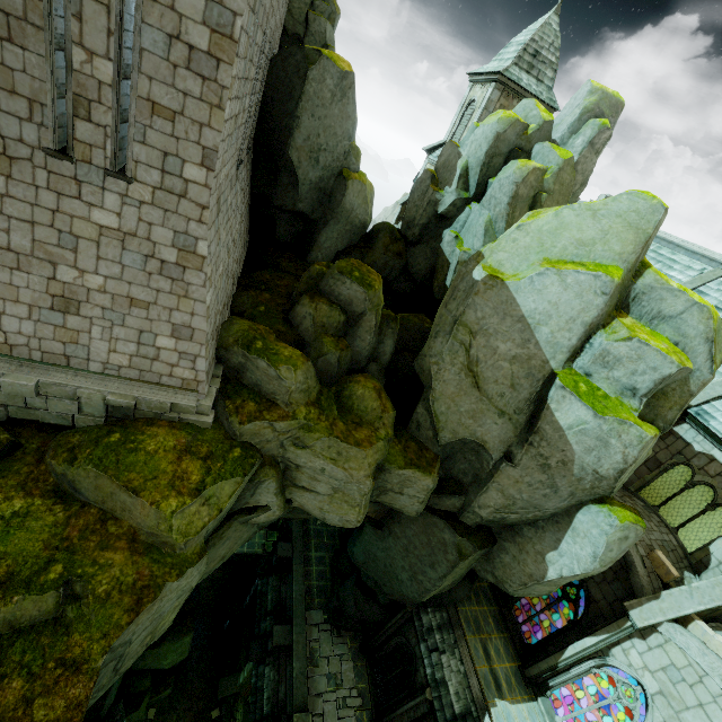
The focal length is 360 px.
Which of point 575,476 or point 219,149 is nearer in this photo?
point 219,149

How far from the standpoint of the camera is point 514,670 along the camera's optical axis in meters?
15.4

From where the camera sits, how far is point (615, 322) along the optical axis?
33.2ft

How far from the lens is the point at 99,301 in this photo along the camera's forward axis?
26.3 feet

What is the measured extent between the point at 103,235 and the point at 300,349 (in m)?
6.61

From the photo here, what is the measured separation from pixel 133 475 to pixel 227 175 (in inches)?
305

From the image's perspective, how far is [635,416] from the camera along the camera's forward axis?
9867 mm

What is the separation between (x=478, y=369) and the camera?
11.5m

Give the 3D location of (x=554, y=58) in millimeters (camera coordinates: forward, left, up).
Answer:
(26344, -14119, 22104)

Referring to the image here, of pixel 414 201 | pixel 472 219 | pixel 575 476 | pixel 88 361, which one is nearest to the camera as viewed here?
pixel 88 361

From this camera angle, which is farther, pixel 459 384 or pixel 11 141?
pixel 459 384

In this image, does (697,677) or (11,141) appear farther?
(697,677)

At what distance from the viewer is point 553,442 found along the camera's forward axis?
10344mm

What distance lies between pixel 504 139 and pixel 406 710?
26.1 metres

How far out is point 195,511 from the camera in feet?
27.0

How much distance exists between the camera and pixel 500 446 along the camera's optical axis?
1145 cm

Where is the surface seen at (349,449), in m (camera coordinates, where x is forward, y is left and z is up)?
(10.78, 0.35, -2.64)

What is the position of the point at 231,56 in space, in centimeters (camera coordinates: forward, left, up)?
(627, 224, 528)

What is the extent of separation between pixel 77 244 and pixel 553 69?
33637mm

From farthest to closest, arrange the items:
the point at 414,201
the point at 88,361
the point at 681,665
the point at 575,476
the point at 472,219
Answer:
the point at 414,201 → the point at 472,219 → the point at 681,665 → the point at 575,476 → the point at 88,361

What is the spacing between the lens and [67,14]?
5.67 metres

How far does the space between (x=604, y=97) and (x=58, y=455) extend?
25607 mm

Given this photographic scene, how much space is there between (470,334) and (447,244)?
832cm
